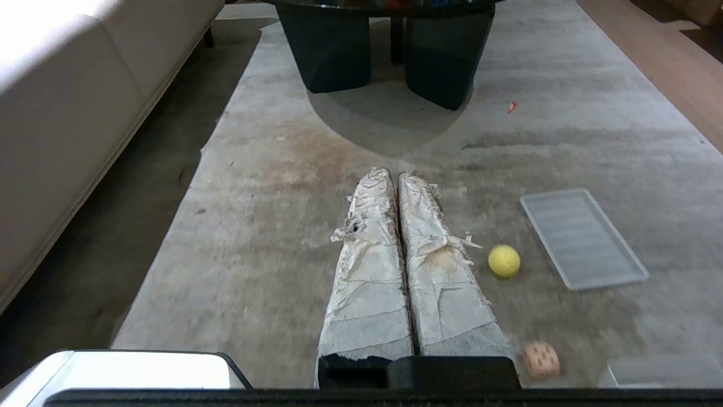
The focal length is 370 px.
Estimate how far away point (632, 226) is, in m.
0.880
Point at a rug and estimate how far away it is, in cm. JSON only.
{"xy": [286, 256], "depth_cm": 87.6}
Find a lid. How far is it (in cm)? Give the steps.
Location: (582, 238)
Edges: (553, 191), (611, 285)
Span in the image = √((611 − 553)² + (285 − 191)²) = 110 px
True span ≈ 27.4 cm
Depth = focal length × true span ÷ span in the image = 370 × 27.4 ÷ 110 = 92.2 cm
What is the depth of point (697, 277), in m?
0.785
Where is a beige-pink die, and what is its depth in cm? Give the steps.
Location: (541, 360)
Edges: (526, 365), (557, 354)
Span in the image = √((557 − 526)² + (365 − 354)²) = 33 px
True span ≈ 5.7 cm
Depth = focal length × true span ÷ span in the image = 370 × 5.7 ÷ 33 = 63.9 cm
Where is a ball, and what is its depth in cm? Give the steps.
Location: (504, 260)
Edges: (504, 243), (504, 278)
Span in the image = 278 − 243 = 35 px
True span ≈ 7.4 cm
Depth = focal length × true span ÷ span in the image = 370 × 7.4 ÷ 35 = 78.2 cm
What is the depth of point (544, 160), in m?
1.045
